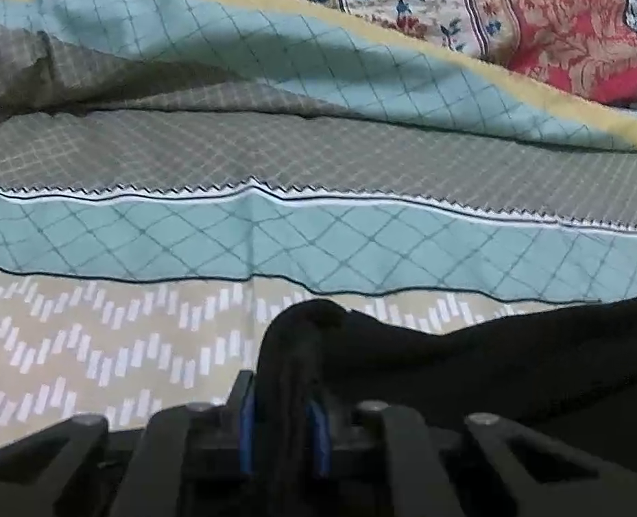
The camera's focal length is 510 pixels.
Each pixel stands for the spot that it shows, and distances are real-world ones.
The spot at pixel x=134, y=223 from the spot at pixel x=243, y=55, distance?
Approximately 17.8 cm.
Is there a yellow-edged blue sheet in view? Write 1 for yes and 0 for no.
1
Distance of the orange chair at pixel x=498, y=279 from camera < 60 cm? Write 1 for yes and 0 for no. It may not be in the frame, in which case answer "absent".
absent
